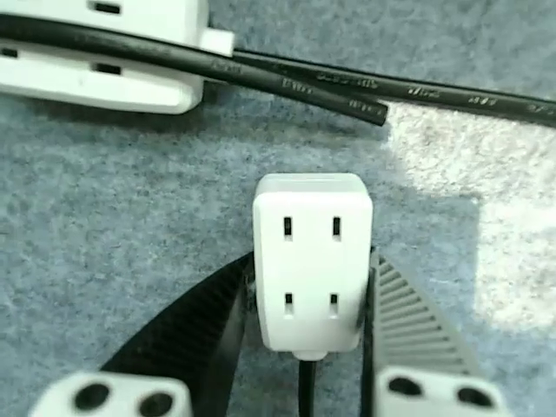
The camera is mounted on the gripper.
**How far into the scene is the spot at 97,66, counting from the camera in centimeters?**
8.6

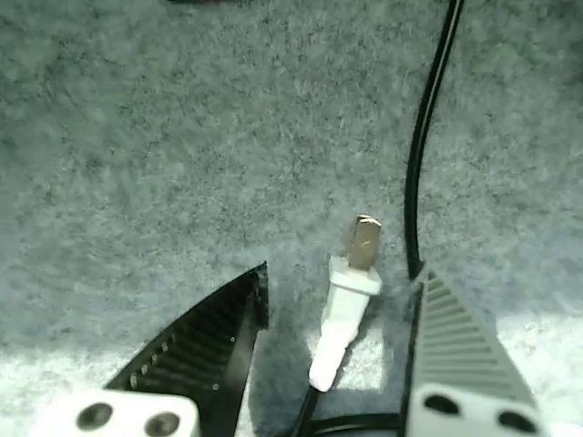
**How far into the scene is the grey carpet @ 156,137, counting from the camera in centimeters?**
12.7

